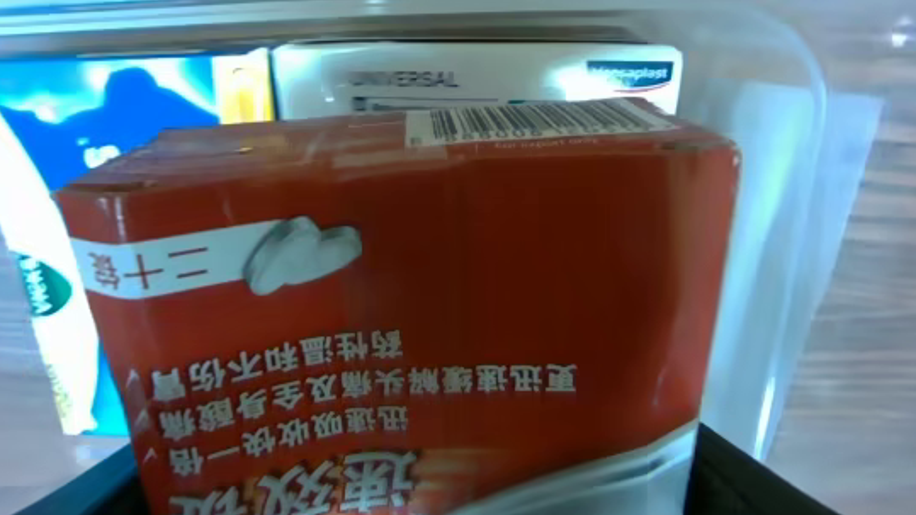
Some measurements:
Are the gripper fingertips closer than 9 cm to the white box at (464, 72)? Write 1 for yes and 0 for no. 1
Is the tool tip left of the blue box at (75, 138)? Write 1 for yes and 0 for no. 0
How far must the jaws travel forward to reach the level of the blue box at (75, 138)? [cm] 5.3 cm
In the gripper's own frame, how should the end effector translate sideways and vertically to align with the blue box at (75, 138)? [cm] 8.3 cm to the left, then 3.5 cm up
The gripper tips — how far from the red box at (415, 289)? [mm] 46 mm
